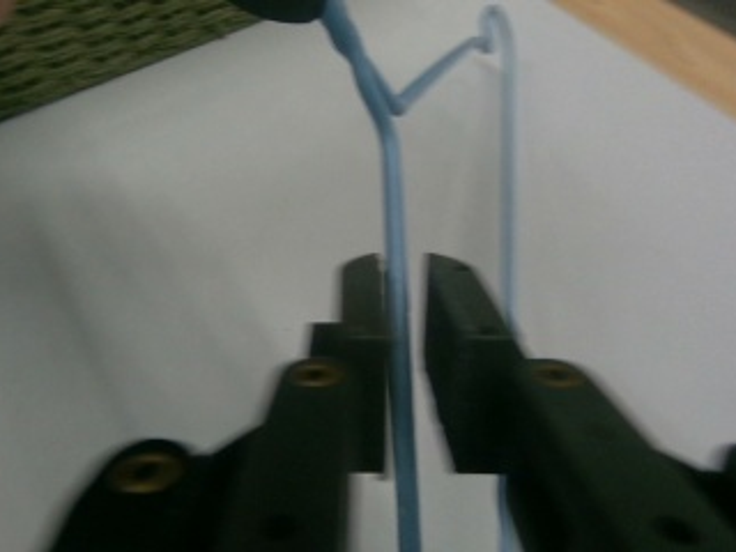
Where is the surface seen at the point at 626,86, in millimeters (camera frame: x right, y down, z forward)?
(153, -112, 297)

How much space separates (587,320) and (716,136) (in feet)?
0.479

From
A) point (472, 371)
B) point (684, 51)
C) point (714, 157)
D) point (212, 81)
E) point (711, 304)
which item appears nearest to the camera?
point (472, 371)

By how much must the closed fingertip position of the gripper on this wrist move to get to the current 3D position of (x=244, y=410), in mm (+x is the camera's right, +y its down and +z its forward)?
(-55, 48, 87)

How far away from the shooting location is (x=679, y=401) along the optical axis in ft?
0.654

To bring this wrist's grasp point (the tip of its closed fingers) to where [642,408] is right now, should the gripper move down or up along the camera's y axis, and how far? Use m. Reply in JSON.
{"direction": "down", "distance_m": 0.046}

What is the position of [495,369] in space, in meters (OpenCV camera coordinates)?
(0.019, 0.014, 0.076)

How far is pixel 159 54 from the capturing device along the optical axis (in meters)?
0.310

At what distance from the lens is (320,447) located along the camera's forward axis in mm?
57

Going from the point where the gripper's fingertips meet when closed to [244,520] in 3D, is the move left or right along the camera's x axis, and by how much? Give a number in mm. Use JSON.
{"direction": "left", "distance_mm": 18}

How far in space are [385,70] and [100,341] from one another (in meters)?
0.221

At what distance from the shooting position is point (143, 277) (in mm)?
232

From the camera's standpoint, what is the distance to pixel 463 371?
7.7 cm

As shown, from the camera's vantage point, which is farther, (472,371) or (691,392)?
(691,392)

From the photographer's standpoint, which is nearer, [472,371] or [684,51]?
[472,371]

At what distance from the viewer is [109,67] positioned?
29.9cm

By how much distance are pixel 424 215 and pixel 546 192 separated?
0.210 ft

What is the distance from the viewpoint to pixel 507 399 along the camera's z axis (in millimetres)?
76

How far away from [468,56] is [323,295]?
189mm

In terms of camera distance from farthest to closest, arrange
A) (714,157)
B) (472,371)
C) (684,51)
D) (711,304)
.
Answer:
(684,51) > (714,157) > (711,304) > (472,371)

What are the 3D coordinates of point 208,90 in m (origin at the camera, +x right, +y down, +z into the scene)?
(-0.096, -0.112, 0.298)

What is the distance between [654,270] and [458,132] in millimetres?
121

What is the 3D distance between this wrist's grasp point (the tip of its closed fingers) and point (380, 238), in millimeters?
132

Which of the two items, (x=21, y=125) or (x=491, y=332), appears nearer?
(x=491, y=332)

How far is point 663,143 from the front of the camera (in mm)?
272

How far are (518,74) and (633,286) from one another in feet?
0.496

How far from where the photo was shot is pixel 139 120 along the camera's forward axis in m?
0.285
